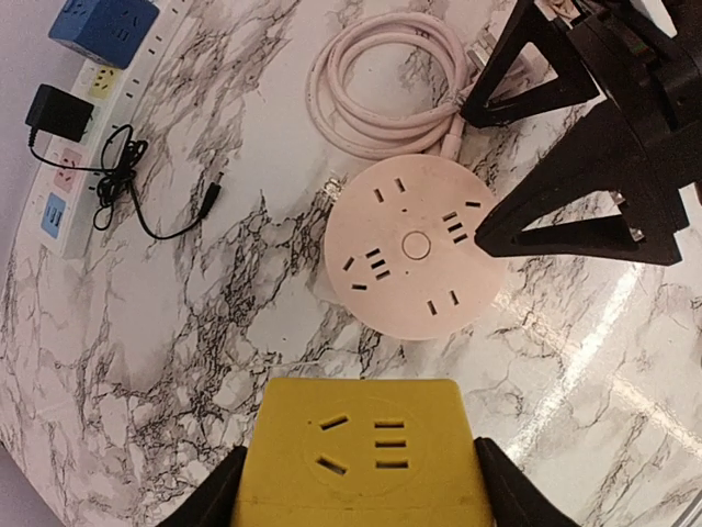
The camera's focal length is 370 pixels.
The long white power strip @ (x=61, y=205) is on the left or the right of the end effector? Left
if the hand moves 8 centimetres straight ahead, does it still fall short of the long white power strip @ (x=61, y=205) Yes
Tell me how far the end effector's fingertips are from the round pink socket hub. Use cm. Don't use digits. Twelve centimetres
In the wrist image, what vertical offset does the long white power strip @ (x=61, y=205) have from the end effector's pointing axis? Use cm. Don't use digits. Four centimetres up
